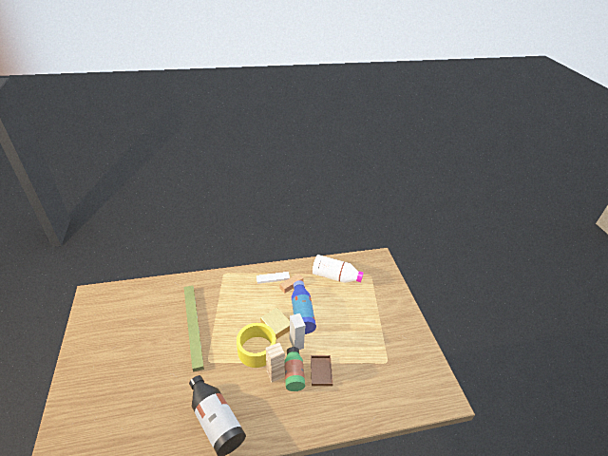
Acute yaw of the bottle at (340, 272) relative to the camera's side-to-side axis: 20 degrees
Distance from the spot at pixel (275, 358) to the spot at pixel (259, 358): 3 inches
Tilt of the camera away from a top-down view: 49 degrees
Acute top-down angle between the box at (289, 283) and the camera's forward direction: 50 degrees
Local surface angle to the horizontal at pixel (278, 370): 90 degrees
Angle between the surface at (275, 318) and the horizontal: 0 degrees
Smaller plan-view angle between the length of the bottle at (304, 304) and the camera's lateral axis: 82 degrees
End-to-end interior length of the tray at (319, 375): 3 inches
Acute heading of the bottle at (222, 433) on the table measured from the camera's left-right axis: 54 degrees
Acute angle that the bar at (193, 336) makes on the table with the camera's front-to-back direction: 19 degrees
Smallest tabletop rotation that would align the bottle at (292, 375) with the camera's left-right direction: 85 degrees
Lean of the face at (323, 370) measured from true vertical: 90 degrees
